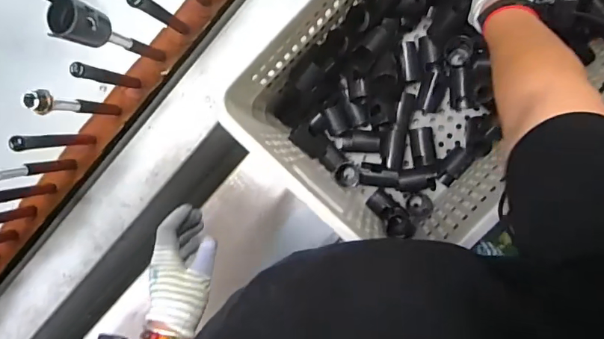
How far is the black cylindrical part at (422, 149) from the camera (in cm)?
75.2
